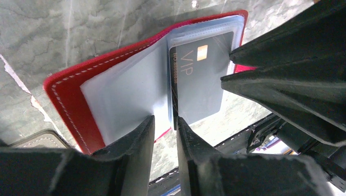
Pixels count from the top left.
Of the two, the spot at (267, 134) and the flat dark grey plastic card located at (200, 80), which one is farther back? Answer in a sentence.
Between the spot at (267, 134) and the flat dark grey plastic card located at (200, 80), the greater distance from the camera belongs to the spot at (267, 134).
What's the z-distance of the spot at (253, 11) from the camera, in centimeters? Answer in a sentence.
Measured from the camera, the spot at (253, 11) is 15.6 centimeters away.
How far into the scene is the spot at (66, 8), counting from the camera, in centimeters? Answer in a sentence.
The spot at (66, 8) appears at a camera distance of 8.8 centimeters.
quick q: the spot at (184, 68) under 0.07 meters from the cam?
No
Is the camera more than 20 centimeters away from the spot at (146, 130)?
No
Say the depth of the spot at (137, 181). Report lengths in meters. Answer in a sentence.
The spot at (137, 181) appears at a camera distance of 0.084 meters.
